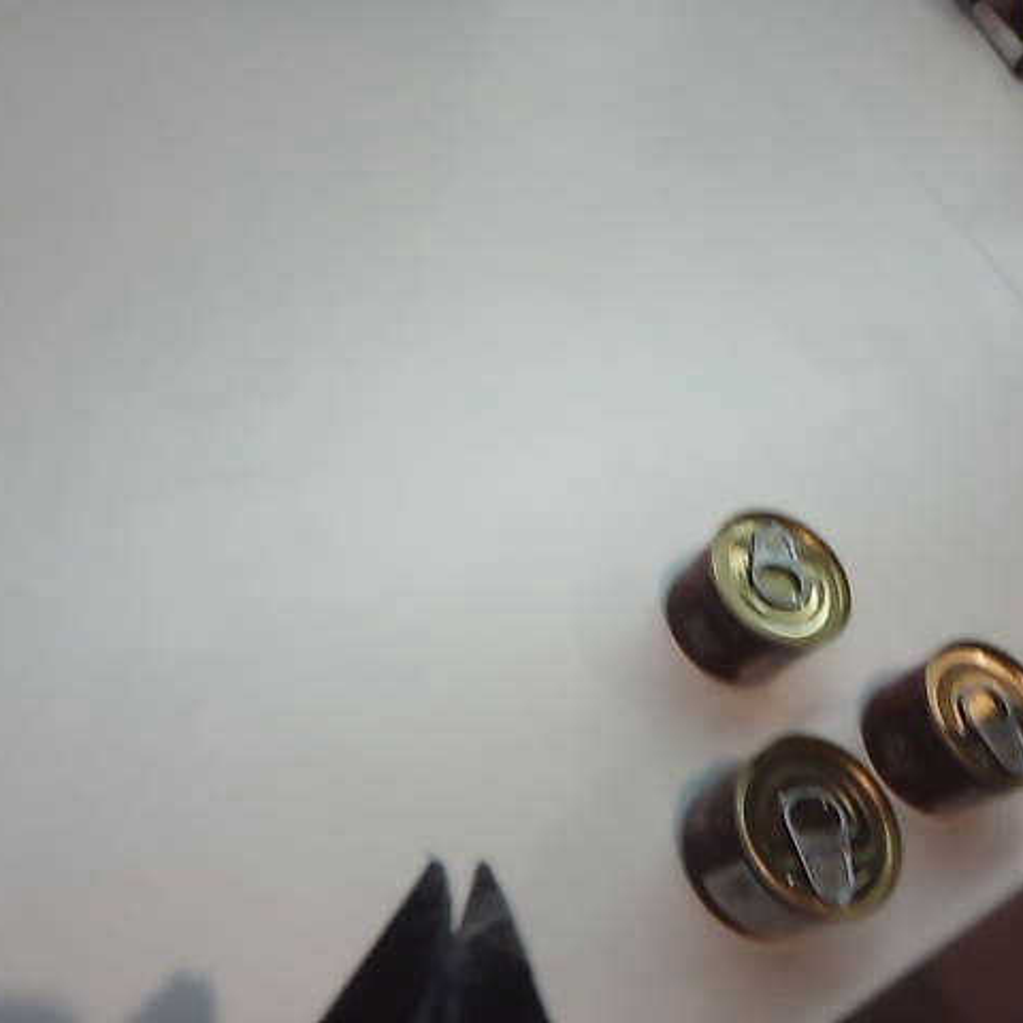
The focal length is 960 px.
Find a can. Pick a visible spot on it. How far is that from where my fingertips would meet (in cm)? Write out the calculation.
Where the fingertips would meet: at (456, 902), depth ≈ 9.5 cm
Can: at (791, 842), depth ≈ 27.6 cm
Forward = object depth - fingertip depth = 27.6 - 9.5 = 18.1 cm
Right of the fingertips ≈ 7.8 cm
Down from the fingertips ≈ 5.6 cm
Total distance = sqrt(forward^2 + right^2 + down^2) = sqrt(18.1^2 + 7.8^2 + 5.6^2) = 20.5 cm
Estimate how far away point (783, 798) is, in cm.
28.3
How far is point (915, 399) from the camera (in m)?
0.471
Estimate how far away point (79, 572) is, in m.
0.282
